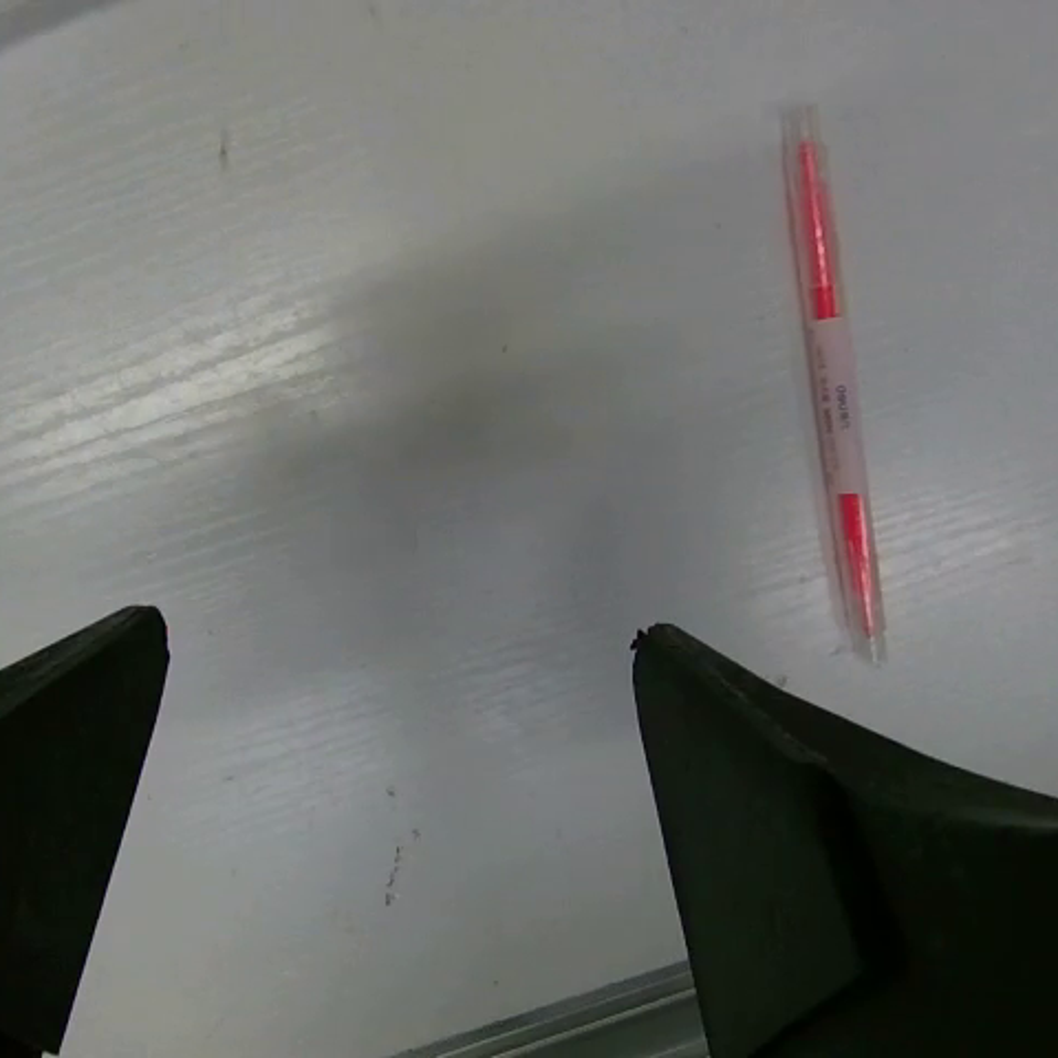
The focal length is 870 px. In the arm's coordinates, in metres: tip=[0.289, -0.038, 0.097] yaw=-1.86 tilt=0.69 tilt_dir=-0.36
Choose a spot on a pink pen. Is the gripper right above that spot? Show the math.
Pink pen: at (810, 188)
Spot straight below the gripper: (390, 534)
Error right in the picture ≈ 0.109 m
Error up in the picture ≈ 0.093 m
Picture right, in the arm's axes = (cos(yaw), sin(yaw)) = (cos(-1.86), sin(-1.86)) = (-0.285, -0.958)
Picture up, in the arm's axes = (-sin(yaw), cos(yaw)) = (0.958, -0.285)
Move = error right · picture right + error up · picture up = 0.109 · (-0.285, -0.958) + 0.093 · (0.958, -0.285) = (0.058, -0.131) m
Target = tip + move = (0.289, -0.038) + (0.058, -0.131) = (0.347, -0.169) m
Length of the move = √(0.058² + (-0.131)²) = 0.143 m
Lined up (within 0.02 m)? 0.143 ≥ 0.02, so no
